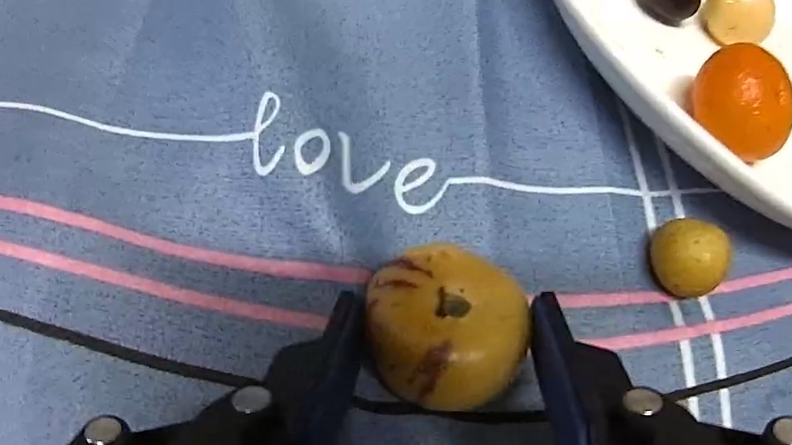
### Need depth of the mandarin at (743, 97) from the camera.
156 mm

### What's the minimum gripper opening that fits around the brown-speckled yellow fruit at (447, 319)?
37 mm

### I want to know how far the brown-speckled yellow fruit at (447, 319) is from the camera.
109 mm

